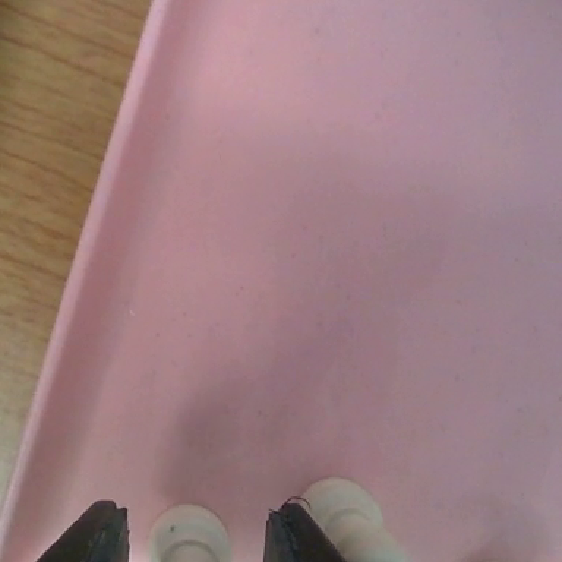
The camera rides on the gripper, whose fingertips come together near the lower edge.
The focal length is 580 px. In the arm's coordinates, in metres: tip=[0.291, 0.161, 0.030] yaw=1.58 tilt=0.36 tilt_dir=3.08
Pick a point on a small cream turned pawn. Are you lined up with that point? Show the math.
Small cream turned pawn: at (344, 510)
Spot straight below the gripper: (203, 535)
Offset right in the image ~ 0.026 m
Offset up in the image ~ 0.001 m
Image right, in the arm's axes = (cos(yaw), sin(yaw)) = (cos(1.58), sin(1.58)) = (-0.009, 1.000)
Image up, in the arm's axes = (-sin(yaw), cos(yaw)) = (-1.000, -0.009)
Move = offset right * image right + offset up * image up = 0.026 * (-0.009, 1.000) + 0.001 * (-1.000, -0.009) = (-0.001, 0.026) m
New position = tip + move = (0.291, 0.161) + (-0.001, 0.026) = (0.290, 0.187) m
Distance to move = sqrt((-0.001)**2 + 0.026**2) = 0.026 m
Lined up (within 0.02 m)? 0.026 >= 0.02, so no
